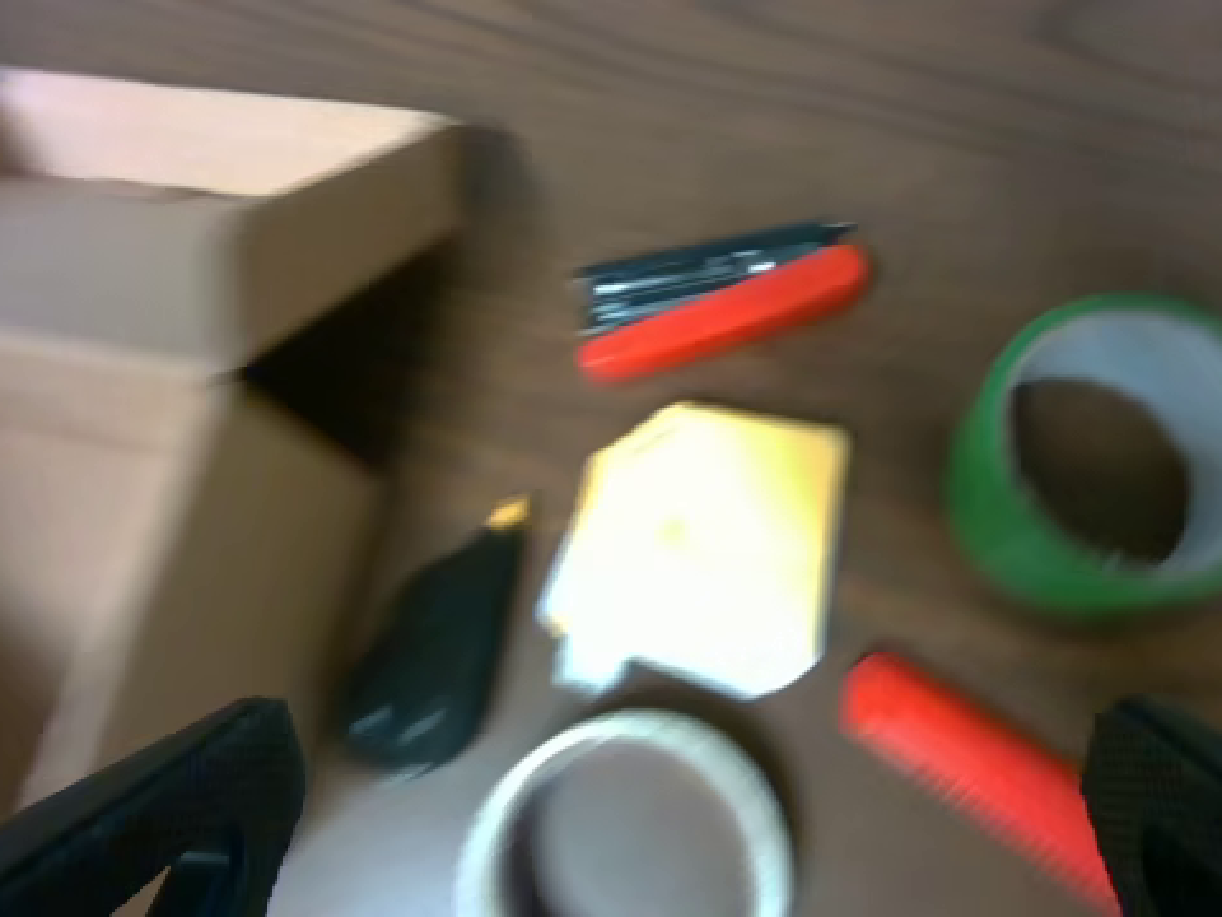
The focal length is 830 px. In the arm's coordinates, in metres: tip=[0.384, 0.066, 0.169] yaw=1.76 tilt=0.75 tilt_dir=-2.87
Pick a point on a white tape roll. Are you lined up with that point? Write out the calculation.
White tape roll: pixel (658, 729)
Where the gripper would land if it went straight down: (729, 741)
Error right in the image ~ -0.022 m
Error up in the image ~ 0.003 m
Image right, in the arm's axes = (cos(yaw), sin(yaw)) = (cos(1.76), sin(1.76)) = (-0.188, 0.982)
Image up, in the arm's axes = (-sin(yaw), cos(yaw)) = (-0.982, -0.188)
Move = error right * image right + error up * image up = -0.022 * (-0.188, 0.982) + 0.003 * (-0.982, -0.188) = (0.001, -0.022) m
Goal = tip + move = (0.384, 0.066) + (0.001, -0.022) = (0.385, 0.044) m
Length of the move = sqrt(0.001**2 + (-0.022)**2) = 0.022 m
Lined up (within 0.02 m)? 0.022 >= 0.02, so no
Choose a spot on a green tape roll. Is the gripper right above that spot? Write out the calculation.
Green tape roll: pixel (1129, 342)
Where the gripper would land if it went straight down: (729, 741)
Error right in the image ~ 0.126 m
Error up in the image ~ 0.119 m
Image right, in the arm's axes = (cos(yaw), sin(yaw)) = (cos(1.76), sin(1.76)) = (-0.188, 0.982)
Image up, in the arm's axes = (-sin(yaw), cos(yaw)) = (-0.982, -0.188)
Move = error right * image right + error up * image up = 0.126 * (-0.188, 0.982) + 0.119 * (-0.982, -0.188) = (-0.141, 0.101) m
Goal = tip + move = (0.384, 0.066) + (-0.141, 0.101) = (0.243, 0.167) m
Length of the move = sqrt((-0.141)**2 + 0.101**2) = 0.173 m
Lined up (within 0.02 m)? 0.173 >= 0.02, so no
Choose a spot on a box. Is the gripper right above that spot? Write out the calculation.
Box: pixel (131, 225)
Where the gripper would land if it went straight down: (729, 741)
Error right in the image ~ -0.210 m
Error up in the image ~ 0.169 m
Image right, in the arm's axes = (cos(yaw), sin(yaw)) = (cos(1.76), sin(1.76)) = (-0.188, 0.982)
Image up, in the arm's axes = (-sin(yaw), cos(yaw)) = (-0.982, -0.188)
Move = error right * image right + error up * image up = -0.210 * (-0.188, 0.982) + 0.169 * (-0.982, -0.188) = (-0.126, -0.238) m
Goal = tip + move = (0.384, 0.066) + (-0.126, -0.238) = (0.258, -0.172) m
Length of the move = sqrt((-0.126)**2 + (-0.238)**2) = 0.269 m
Lined up (within 0.02 m)? 0.269 >= 0.02, so no
